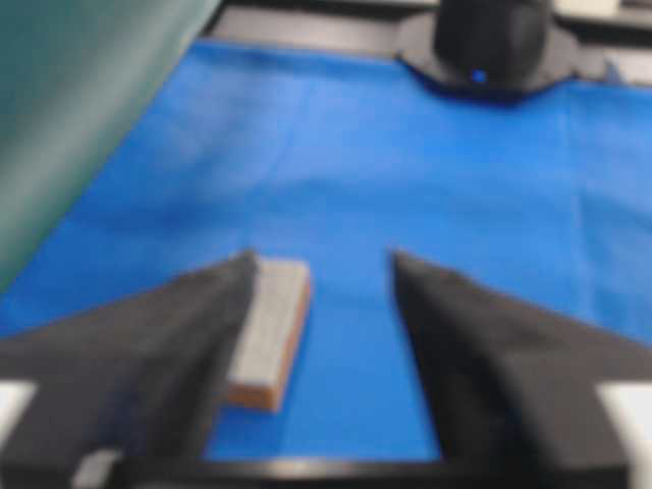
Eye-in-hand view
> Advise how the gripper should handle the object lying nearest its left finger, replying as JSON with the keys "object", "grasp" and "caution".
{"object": "small tan and orange block", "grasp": "centre the open fingers over the block and close them on its two long sides", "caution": "close gently, and avoid pushing the block with the left finger while lining up"}
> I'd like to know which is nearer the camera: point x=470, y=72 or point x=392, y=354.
point x=392, y=354
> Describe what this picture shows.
A blurry view past two dark gripper fingers shows a small tan and orange block on a bright blue surface, with a green shape at the upper left and a dark rounded object on a base at the top.
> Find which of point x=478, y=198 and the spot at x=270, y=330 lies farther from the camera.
point x=478, y=198
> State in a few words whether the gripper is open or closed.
Open, with a gap between the fingers.
